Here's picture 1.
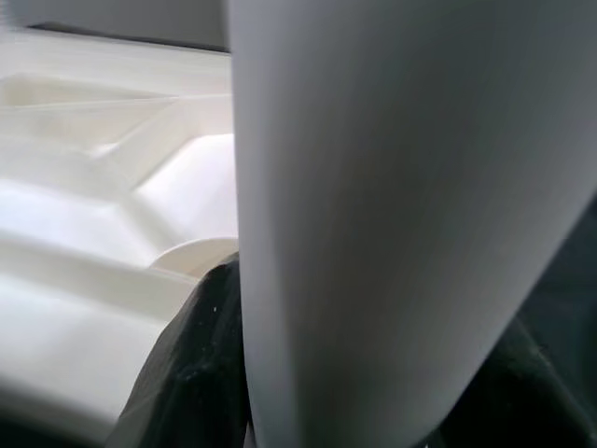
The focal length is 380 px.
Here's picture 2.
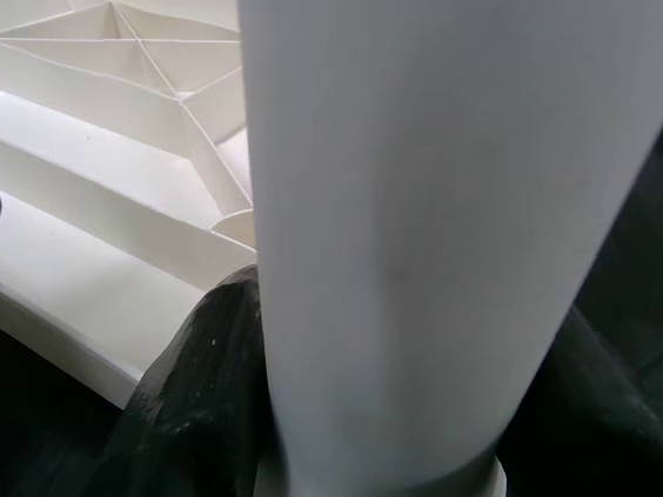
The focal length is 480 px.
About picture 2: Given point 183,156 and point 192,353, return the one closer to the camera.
When point 183,156 and point 192,353 are compared by distance to the camera, the closer is point 192,353.
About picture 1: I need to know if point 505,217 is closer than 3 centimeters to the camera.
No.
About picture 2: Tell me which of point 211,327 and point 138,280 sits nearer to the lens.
Of point 211,327 and point 138,280, the shallower in depth is point 211,327.
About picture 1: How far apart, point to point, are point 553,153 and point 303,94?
Going straight from point 553,153 to point 303,94 covers 3.4 centimeters.
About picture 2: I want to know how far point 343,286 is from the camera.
The z-distance from the camera to point 343,286 is 5.1 centimeters.
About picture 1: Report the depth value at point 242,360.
The distance between the lens and point 242,360 is 6.1 centimeters.
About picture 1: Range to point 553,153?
The camera sees point 553,153 at a depth of 5.0 centimeters.
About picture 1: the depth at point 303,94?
Along the camera's viewing axis, point 303,94 is 5.2 centimeters out.
